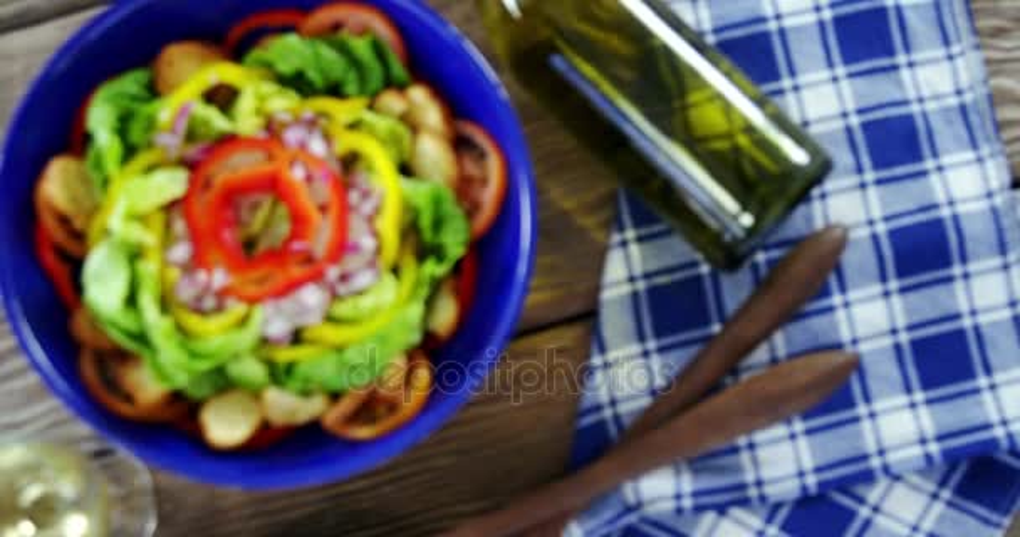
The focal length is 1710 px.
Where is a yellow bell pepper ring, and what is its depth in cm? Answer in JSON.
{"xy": [383, 182], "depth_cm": 77.4}
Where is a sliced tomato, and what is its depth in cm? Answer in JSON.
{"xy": [480, 177], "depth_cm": 81.1}
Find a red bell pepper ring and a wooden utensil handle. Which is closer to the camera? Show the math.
Red bell pepper ring: pixel (289, 188), depth ~ 76.7 cm
Wooden utensil handle: pixel (750, 324), depth ~ 86.5 cm
Compare the depths: 76.7 < 86.5
Answer: red bell pepper ring
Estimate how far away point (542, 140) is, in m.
0.880
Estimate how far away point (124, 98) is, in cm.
78.5
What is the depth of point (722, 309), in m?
0.883
